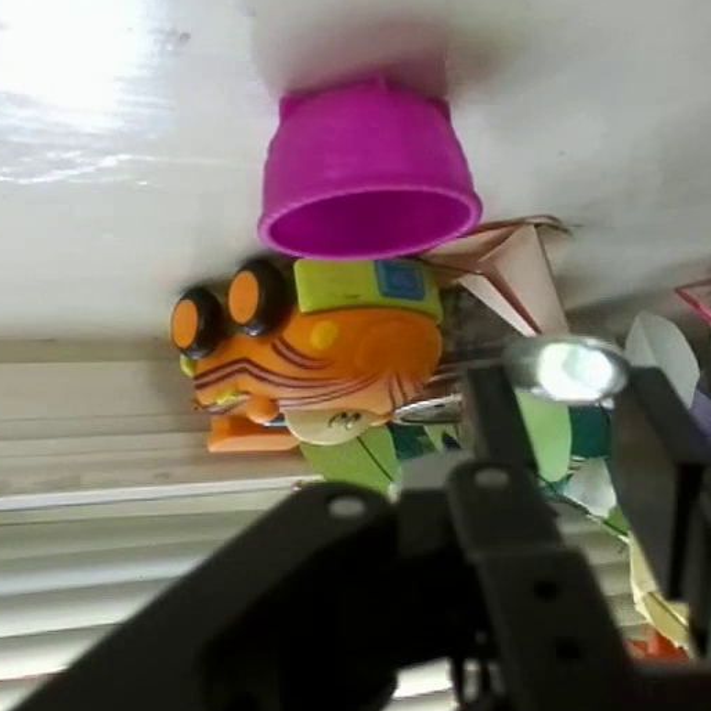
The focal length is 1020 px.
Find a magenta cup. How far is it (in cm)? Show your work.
Position in the image: (394, 143)
Endpoints: (264, 175), (466, 164)
Size in pixels = √((466 - 264)² + (175 - 164)²) = 202 px
Actual size ≈ 5.0 cm
Depth = focal length × actual size / size in pixels = 1020 × 5.0 / 202 = 25.2 cm
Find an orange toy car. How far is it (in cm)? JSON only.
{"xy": [320, 357], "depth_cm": 38.4}
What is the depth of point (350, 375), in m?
0.39
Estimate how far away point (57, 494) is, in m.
0.49
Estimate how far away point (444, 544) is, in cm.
12.1
